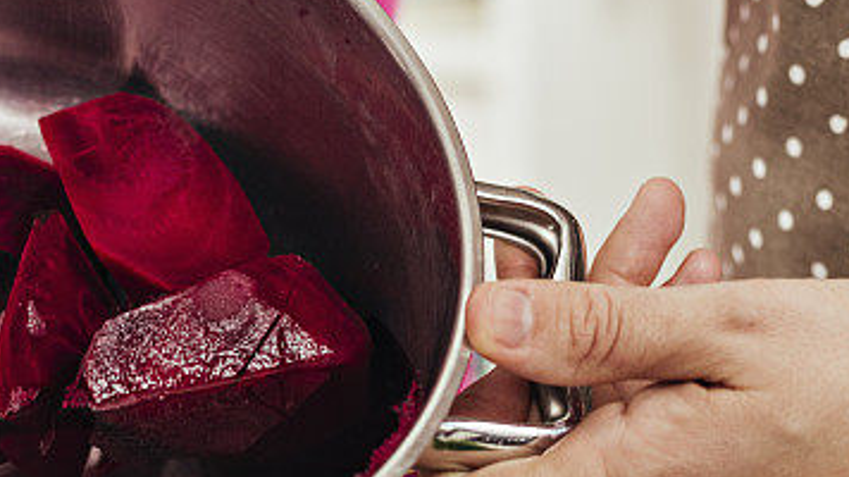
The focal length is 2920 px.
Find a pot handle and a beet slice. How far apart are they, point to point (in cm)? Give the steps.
Pot handle: at (549, 399), depth ≈ 64.2 cm
Beet slice: at (230, 361), depth ≈ 60.6 cm
Gap in the image plane ≈ 7.0 cm
Depth gap = 64.2 - 60.6 = 3.6 cm
Straight-line distance = sqrt(gap in the image plane^2 + depth gap^2) = sqrt(7.0^2 + 3.6^2) = 7.9 cm
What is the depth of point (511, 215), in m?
0.632
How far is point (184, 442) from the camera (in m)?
0.603
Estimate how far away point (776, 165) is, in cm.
79.9
